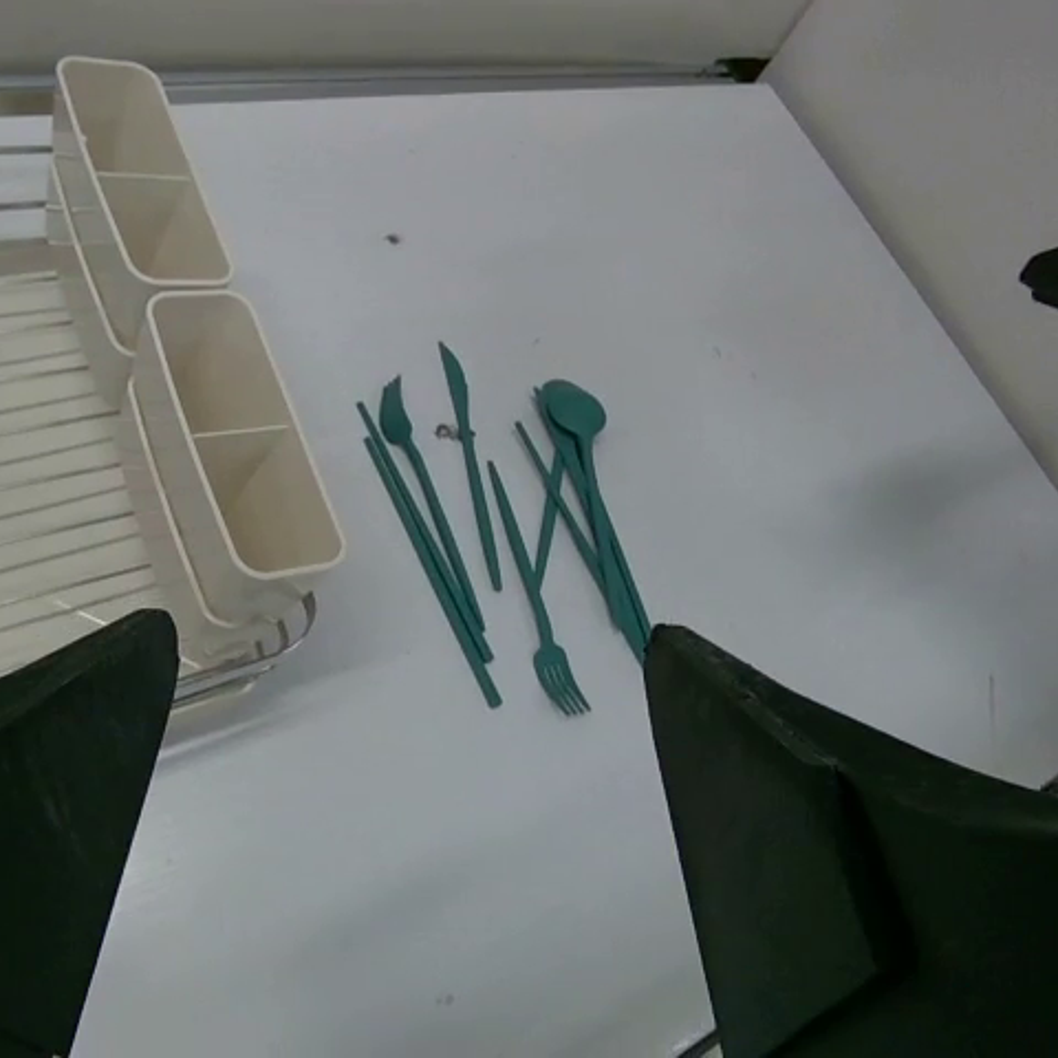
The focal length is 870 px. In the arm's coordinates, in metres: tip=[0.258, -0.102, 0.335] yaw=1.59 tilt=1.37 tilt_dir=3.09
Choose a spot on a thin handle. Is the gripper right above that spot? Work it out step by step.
Thin handle: at (501, 497)
Where the gripper would land: (212, 859)
Offset right in the image ≈ 0.158 m
Offset up in the image ≈ 0.235 m
Image right, in the arm's axes = (cos(yaw), sin(yaw)) = (cos(1.59), sin(1.59)) = (-0.019, 1.000)
Image up, in the arm's axes = (-sin(yaw), cos(yaw)) = (-1.000, -0.019)
Move = offset right × image right + offset up × image up = 0.158 × (-0.019, 1.000) + 0.235 × (-1.000, -0.019) = (-0.238, 0.154) m
Target = tip + move = (0.258, -0.102) + (-0.238, 0.154) = (0.020, 0.052) m
Distance to move = √((-0.238)² + 0.154²) = 0.283 m
Lined up (within 0.02 m)? 0.283 ≥ 0.02, so no
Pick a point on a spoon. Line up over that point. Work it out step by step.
Spoon: at (393, 419)
Where the gripper would land: (212, 859)
Offset right in the image ≈ 0.081 m
Offset up in the image ≈ 0.276 m
Image right, in the arm's axes = (cos(yaw), sin(yaw)) = (cos(1.59), sin(1.59)) = (-0.019, 1.000)
Image up, in the arm's axes = (-sin(yaw), cos(yaw)) = (-1.000, -0.019)
Move = offset right × image right + offset up × image up = 0.081 × (-0.019, 1.000) + 0.276 × (-1.000, -0.019) = (-0.278, 0.076) m
Target = tip + move = (0.258, -0.102) + (-0.278, 0.076) = (-0.020, -0.026) m
Distance to move = √((-0.278)² + 0.076²) = 0.288 m
Lined up before the move (within 0.02 m)? 0.288 ≥ 0.02, so no
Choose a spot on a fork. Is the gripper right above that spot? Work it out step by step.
Fork: at (552, 662)
Where the gripper would land: (212, 859)
Offset right in the image ≈ 0.189 m
Offset up in the image ≈ 0.125 m
Image right, in the arm's axes = (cos(yaw), sin(yaw)) = (cos(1.59), sin(1.59)) = (-0.019, 1.000)
Image up, in the arm's axes = (-sin(yaw), cos(yaw)) = (-1.000, -0.019)
Move = offset right × image right + offset up × image up = 0.189 × (-0.019, 1.000) + 0.125 × (-1.000, -0.019) = (-0.129, 0.187) m
Target = tip + move = (0.258, -0.102) + (-0.129, 0.187) = (0.129, 0.085) m
Distance to move = √((-0.129)² + 0.187²) = 0.227 m
Lined up (within 0.02 m)? 0.227 ≥ 0.02, so no
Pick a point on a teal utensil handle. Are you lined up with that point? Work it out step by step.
Teal utensil handle: at (393, 486)
Where the gripper would land: (212, 859)
Offset right in the image ≈ 0.083 m
Offset up in the image ≈ 0.228 m
Image right, in the arm's axes = (cos(yaw), sin(yaw)) = (cos(1.59), sin(1.59)) = (-0.019, 1.000)
Image up, in the arm's axes = (-sin(yaw), cos(yaw)) = (-1.000, -0.019)
Move = offset right × image right + offset up × image up = 0.083 × (-0.019, 1.000) + 0.228 × (-1.000, -0.019) = (-0.230, 0.079) m
Target = tip + move = (0.258, -0.102) + (-0.230, 0.079) = (0.028, -0.023) m
Distance to move = √((-0.230)² + 0.079²) = 0.243 m
Lined up (within 0.02 m)? 0.243 ≥ 0.02, so no
